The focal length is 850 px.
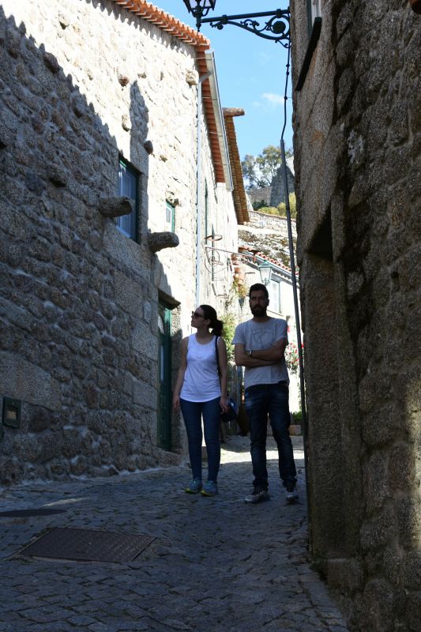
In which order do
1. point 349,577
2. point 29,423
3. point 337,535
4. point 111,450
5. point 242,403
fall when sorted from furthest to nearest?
point 242,403 → point 111,450 → point 29,423 → point 337,535 → point 349,577

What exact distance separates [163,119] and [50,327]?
494 centimetres

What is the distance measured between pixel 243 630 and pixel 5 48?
210 inches

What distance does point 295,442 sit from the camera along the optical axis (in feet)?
49.1

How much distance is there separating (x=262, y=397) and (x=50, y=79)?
12.4 feet

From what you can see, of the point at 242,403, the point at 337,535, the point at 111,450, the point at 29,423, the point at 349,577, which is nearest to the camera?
the point at 349,577

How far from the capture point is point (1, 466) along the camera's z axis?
21.4 feet

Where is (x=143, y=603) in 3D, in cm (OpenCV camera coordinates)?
(-31, 131, 389)

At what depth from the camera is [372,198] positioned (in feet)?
11.3

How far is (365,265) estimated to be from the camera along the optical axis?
3.55 metres

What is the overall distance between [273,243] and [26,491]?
2982 cm

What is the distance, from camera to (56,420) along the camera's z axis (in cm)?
750

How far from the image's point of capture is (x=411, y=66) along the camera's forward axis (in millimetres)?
2973

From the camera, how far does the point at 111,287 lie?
903cm

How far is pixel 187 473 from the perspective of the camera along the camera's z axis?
8688mm

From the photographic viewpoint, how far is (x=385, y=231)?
130 inches

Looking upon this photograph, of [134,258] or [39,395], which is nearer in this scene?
[39,395]

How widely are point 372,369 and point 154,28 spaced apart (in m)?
9.06

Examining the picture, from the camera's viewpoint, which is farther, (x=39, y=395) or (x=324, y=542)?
(x=39, y=395)

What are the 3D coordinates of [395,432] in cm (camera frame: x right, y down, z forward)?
(68, 43, 312)

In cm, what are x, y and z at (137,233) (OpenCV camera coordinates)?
(-88, -100, 1025)

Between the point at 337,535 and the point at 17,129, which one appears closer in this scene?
the point at 337,535

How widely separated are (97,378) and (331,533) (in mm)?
4410
